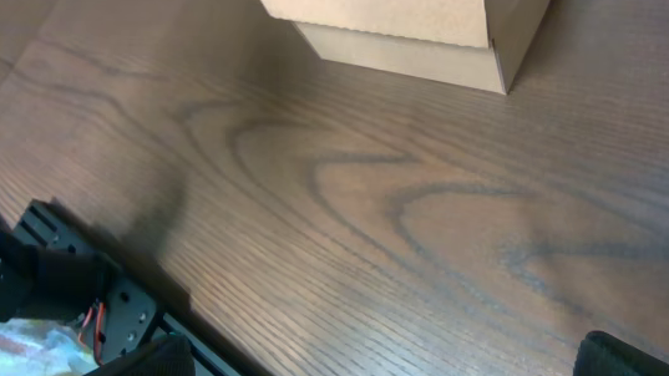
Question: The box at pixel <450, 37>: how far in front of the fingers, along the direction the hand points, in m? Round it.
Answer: 0.21

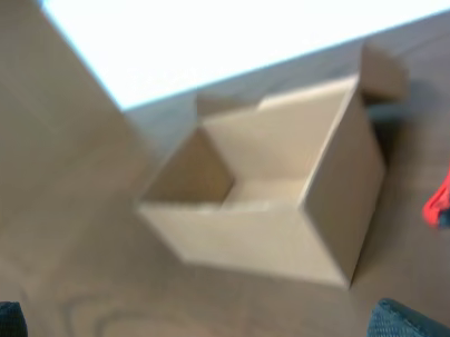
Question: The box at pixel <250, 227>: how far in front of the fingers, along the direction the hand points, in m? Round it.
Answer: 0.17

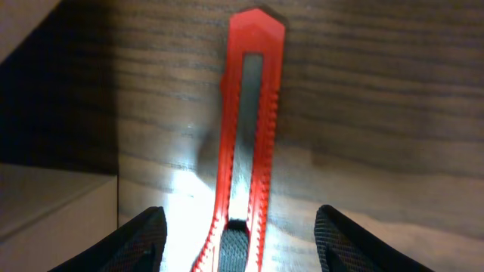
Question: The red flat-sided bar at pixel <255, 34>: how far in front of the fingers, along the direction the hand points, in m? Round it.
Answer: 0.04

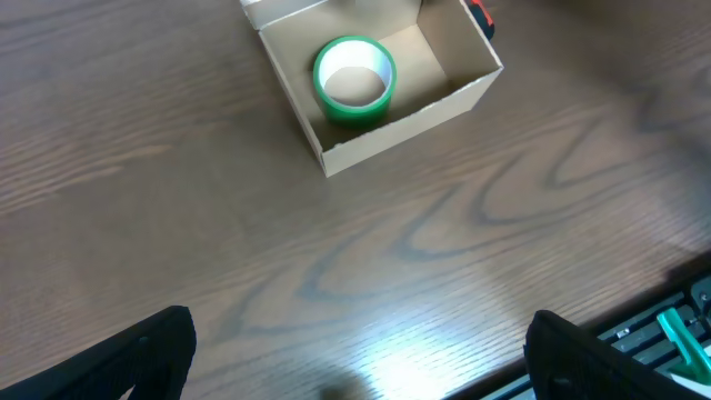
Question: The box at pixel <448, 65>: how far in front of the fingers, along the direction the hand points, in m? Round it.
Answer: 0.38

